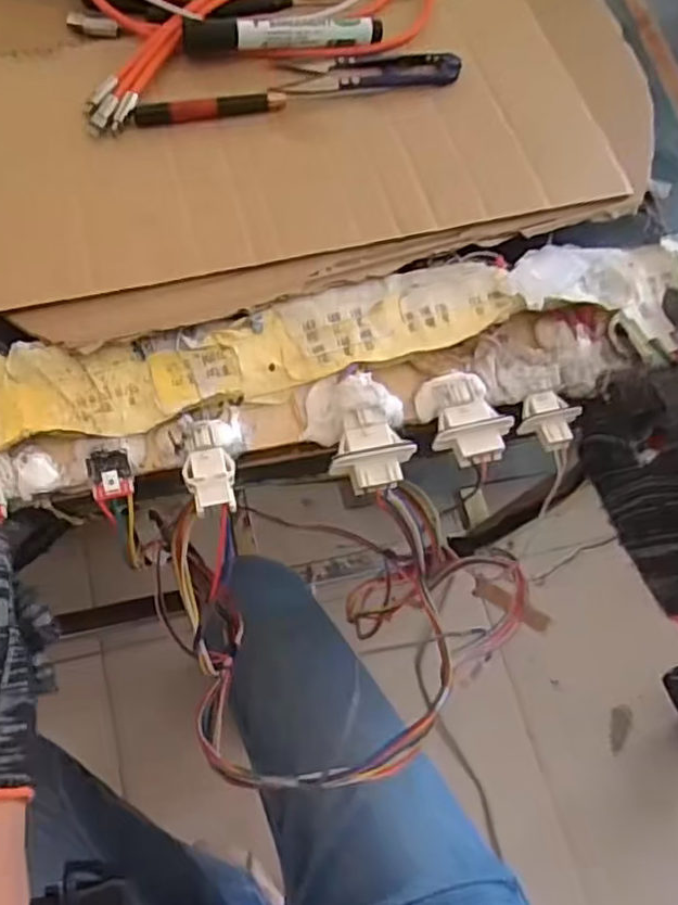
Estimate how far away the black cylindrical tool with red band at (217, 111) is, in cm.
44.8
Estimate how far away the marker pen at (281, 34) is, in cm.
46.6
